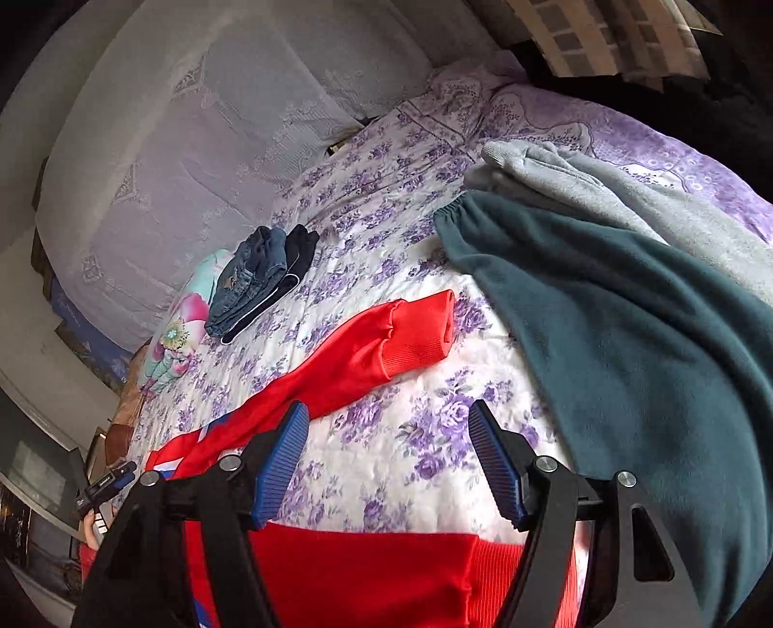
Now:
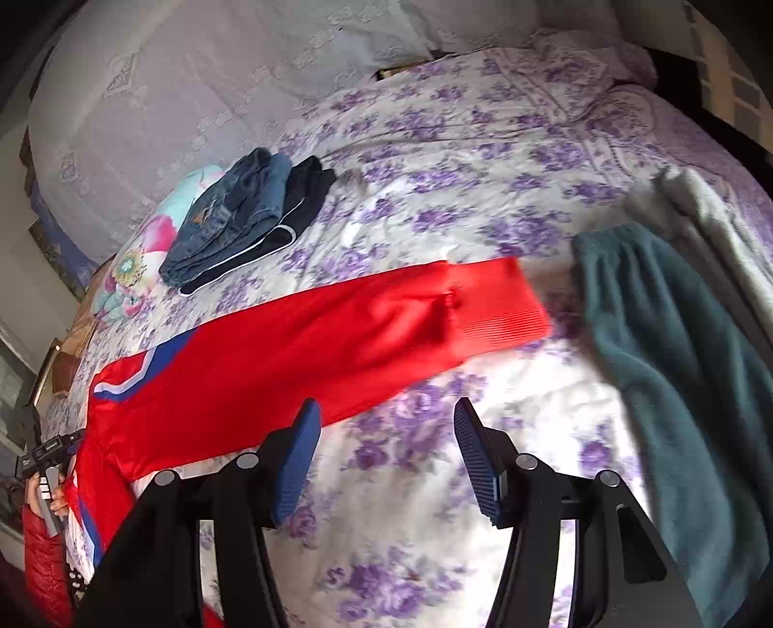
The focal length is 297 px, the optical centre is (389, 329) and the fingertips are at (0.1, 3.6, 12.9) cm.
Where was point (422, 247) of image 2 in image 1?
[371, 257]
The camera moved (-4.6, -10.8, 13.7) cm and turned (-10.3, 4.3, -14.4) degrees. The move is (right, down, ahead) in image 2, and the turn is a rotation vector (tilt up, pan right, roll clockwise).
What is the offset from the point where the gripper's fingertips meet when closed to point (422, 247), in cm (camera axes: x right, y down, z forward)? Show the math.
In image 1: (371, 257)
Lens distortion: small
Corrected for the turn = (371, 257) rotated by (10.3, -4.3, 14.4) degrees = (374, 192)
Disparity in y = 192 - 247 = -55 px
Pixels from centre = 192 - 329 = -137 px
Depth = (focal length * move down - pixels from centre * move ahead) / disparity = (297 * (-10.8) - (-137) * 13.7) / (-55) = (-3207.6 - (-1876.9)) / (-55) = -1330.7 / (-55) = 24.2 cm
Right of the camera: about 2.8 cm
Down from the camera: about -6.9 cm
Offset = (right, down, depth) - fingertips = (2.8, -6.9, 24.2) - (0.1, 3.6, 12.9) = (2.7, -10.5, 11.3) cm
Between the fingers? no
